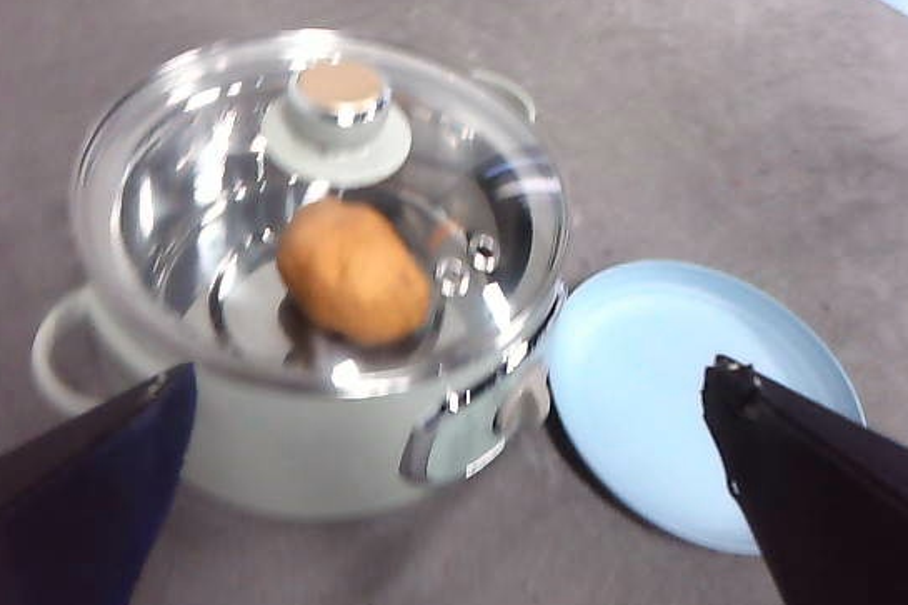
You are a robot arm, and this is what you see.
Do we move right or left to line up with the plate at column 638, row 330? Right.
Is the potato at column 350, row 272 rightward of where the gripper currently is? No.
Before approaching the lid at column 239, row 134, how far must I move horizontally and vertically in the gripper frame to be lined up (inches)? Left: 4.8 in, down: 1.1 in.
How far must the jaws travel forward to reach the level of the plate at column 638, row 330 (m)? ~0.341 m.
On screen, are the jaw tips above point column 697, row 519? Yes.
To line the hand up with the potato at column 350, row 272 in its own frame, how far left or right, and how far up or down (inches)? Left: 2.1 in, down: 3.3 in.
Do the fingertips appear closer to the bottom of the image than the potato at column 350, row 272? Yes.
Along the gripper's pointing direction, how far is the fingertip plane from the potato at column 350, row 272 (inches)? ~9.4 in.
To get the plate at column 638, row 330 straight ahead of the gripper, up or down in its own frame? Down.
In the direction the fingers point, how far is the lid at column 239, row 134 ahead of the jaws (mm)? ~306 mm.
